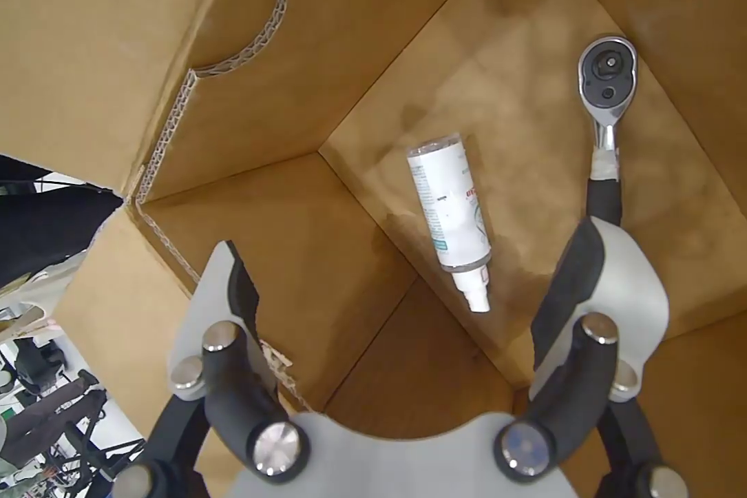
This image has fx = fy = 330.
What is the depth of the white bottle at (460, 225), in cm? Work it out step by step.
Physical size ≈ 3.8 cm
Endpoints: (431, 234), (483, 219)
Size in pixels = √((483 - 431)² + (234 - 219)²) = 54 px
Distance = focal length · physical size / size in pixels = 330 · 3.8 / 54 = 23.2 cm
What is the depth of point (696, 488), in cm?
15.7
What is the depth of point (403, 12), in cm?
18.6
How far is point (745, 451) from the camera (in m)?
0.153
